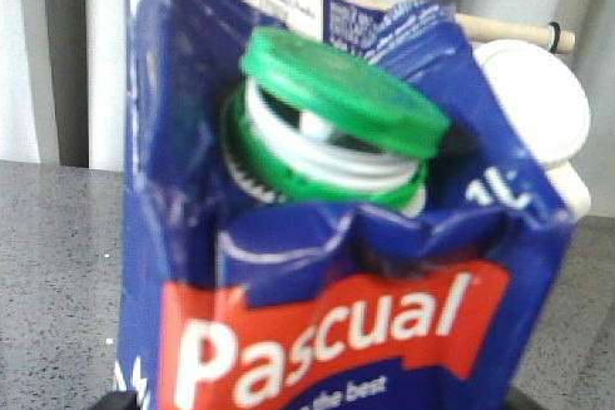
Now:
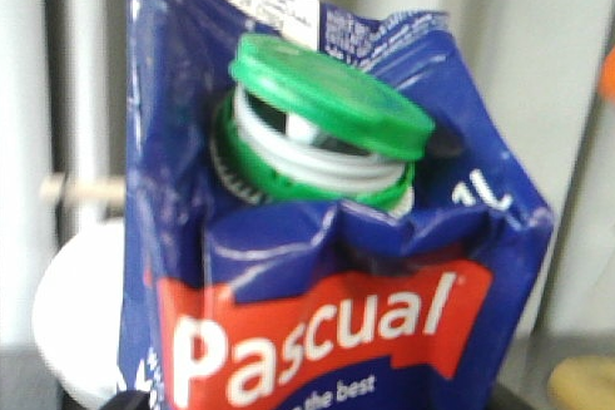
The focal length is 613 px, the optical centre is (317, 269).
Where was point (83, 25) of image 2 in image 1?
out of view
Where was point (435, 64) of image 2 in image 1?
moved
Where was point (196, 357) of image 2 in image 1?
moved
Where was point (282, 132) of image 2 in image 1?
moved
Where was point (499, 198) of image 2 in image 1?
moved
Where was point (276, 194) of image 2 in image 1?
moved
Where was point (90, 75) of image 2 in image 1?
out of view
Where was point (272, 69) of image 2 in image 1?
moved
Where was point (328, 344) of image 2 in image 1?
moved
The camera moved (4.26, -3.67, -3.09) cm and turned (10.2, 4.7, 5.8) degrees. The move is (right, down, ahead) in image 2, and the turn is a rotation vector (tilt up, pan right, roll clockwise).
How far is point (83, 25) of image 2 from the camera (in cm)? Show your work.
Same point in image 1: out of view, so can't triangulate
Depth by eye ≈ 43.7 cm
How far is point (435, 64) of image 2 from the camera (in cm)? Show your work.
Same point in image 1: it moved, so can't triangulate
Depth by eye ≈ 10.2 cm
